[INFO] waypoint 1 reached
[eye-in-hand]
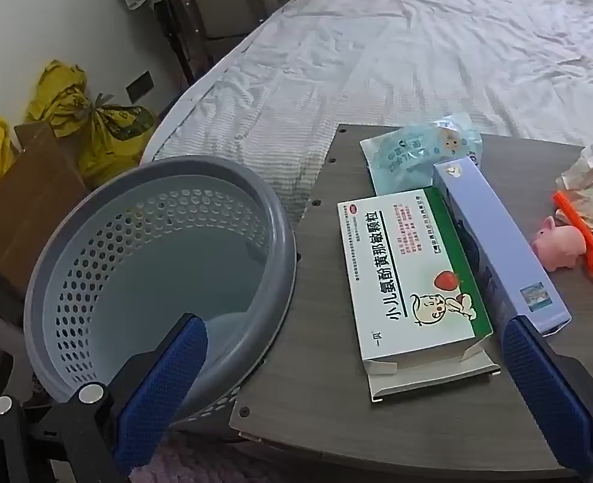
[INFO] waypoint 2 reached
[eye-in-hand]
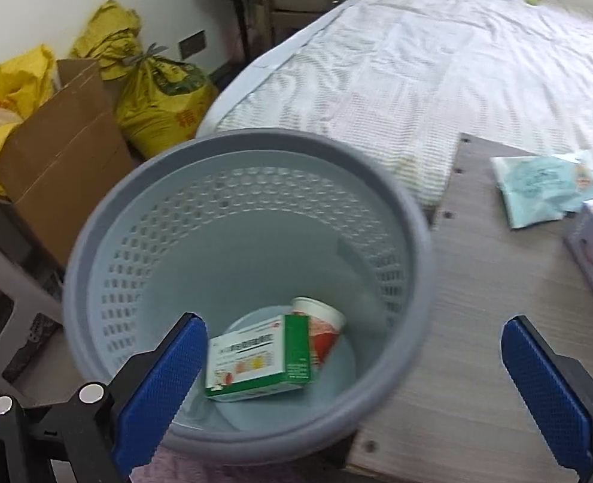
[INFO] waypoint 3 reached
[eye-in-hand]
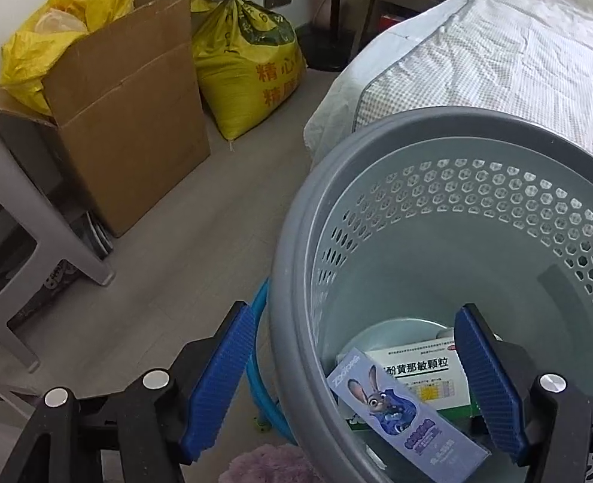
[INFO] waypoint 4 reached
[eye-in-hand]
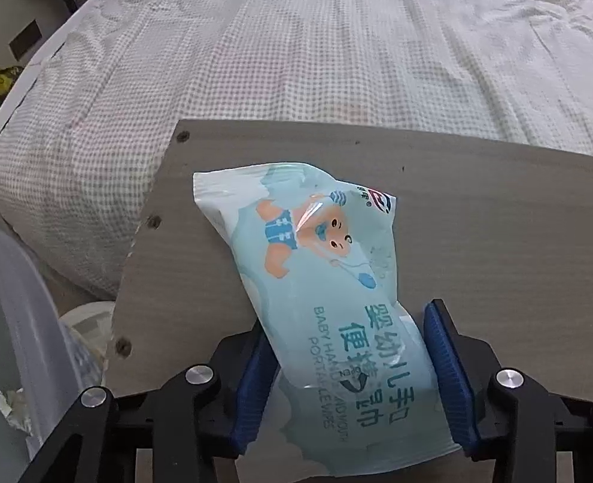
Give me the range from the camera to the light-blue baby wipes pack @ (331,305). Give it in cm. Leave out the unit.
10

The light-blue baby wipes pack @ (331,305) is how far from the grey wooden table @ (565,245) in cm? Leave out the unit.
12

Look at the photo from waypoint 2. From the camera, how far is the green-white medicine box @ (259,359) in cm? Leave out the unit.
38

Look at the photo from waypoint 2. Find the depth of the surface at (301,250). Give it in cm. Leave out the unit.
40

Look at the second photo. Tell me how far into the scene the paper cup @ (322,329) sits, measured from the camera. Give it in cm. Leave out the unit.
41

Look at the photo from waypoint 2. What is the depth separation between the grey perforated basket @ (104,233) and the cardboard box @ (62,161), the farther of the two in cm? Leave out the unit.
53

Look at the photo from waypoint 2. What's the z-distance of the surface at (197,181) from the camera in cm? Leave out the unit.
34

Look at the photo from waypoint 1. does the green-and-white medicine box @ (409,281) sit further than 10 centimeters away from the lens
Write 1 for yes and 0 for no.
1

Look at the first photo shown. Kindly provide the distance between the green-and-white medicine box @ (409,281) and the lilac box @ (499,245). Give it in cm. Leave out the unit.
6

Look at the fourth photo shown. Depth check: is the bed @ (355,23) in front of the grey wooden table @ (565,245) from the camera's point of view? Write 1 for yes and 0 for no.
0

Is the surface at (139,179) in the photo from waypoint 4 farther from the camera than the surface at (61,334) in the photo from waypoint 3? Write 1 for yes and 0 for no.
0

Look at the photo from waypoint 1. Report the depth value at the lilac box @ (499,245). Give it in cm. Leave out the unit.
21

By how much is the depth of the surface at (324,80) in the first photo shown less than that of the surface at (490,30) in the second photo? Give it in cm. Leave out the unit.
10

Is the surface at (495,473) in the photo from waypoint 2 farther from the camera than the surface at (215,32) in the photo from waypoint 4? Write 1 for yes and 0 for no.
0

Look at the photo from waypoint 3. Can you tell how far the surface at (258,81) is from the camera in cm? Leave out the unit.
106

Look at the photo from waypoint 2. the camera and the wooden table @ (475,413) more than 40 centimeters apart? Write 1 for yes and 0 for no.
0

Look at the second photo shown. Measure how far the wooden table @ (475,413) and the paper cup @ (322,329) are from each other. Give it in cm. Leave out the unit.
24

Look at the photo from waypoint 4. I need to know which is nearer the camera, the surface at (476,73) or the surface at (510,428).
surface at (510,428)

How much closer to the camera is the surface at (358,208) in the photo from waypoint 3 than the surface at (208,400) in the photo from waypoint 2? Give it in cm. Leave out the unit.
18

